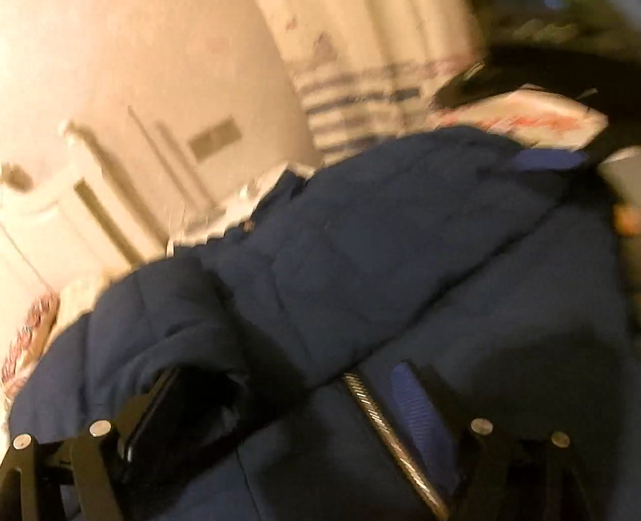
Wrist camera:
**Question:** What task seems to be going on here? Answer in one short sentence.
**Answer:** A gripper seems to be handling a piece of clothing, perhaps to fold or arrange it.

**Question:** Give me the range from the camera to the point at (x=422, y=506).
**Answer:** ~82 mm

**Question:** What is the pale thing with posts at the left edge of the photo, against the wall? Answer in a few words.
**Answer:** It looks like a bed headboard

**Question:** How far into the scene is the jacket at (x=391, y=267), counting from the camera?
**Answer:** ~167 mm

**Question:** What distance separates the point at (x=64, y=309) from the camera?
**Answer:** ~657 mm

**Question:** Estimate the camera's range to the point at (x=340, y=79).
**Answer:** ~700 mm

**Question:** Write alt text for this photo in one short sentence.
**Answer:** A dark blue puffy jacket lies in front of a gripper in a warmly lit bedroom.

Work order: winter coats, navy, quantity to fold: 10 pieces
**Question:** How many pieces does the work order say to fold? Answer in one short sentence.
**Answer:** The work order says to fold 10 pieces.

